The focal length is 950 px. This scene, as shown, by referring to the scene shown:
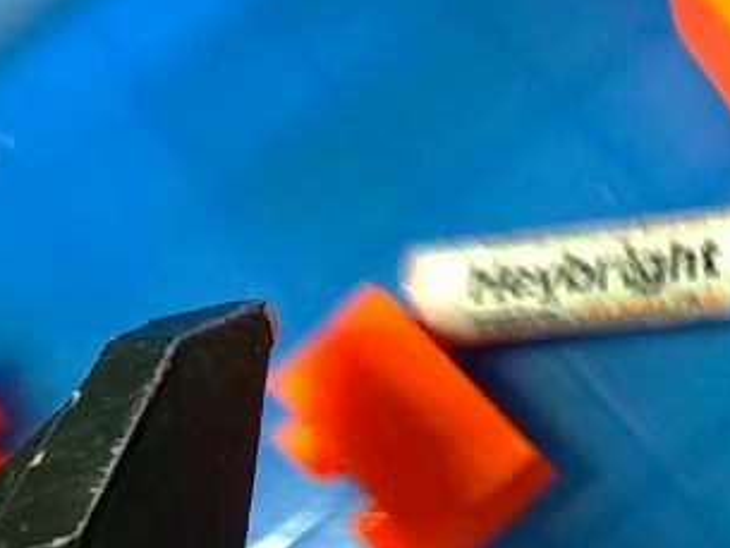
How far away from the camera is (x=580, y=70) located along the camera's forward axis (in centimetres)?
14.2

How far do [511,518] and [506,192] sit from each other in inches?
1.89

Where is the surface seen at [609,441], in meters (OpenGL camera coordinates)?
(0.031, -0.022, -0.118)

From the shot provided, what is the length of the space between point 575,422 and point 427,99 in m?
0.06

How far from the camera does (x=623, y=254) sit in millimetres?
115

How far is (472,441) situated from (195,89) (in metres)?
0.08

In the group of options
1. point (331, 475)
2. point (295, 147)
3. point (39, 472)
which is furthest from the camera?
point (295, 147)

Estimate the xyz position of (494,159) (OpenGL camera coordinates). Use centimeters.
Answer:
(1.9, 1.7, -14.1)

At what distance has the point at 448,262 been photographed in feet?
0.40

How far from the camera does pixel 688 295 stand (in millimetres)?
113

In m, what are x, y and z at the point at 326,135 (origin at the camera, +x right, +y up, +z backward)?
(-0.006, 0.022, -0.152)

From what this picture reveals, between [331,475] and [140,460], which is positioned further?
[331,475]

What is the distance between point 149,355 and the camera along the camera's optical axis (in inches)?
3.13

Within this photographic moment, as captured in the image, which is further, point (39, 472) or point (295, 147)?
point (295, 147)

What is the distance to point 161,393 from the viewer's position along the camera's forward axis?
0.247 feet

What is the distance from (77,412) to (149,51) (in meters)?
0.11

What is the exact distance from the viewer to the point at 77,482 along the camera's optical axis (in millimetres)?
66

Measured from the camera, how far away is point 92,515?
6.3 centimetres

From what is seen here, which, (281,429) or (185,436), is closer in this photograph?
(185,436)

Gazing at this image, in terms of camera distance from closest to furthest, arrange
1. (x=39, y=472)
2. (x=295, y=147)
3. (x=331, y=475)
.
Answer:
1. (x=39, y=472)
2. (x=331, y=475)
3. (x=295, y=147)

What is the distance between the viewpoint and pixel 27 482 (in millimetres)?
68

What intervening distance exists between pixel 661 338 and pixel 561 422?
1.7cm

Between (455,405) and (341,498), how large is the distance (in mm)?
25
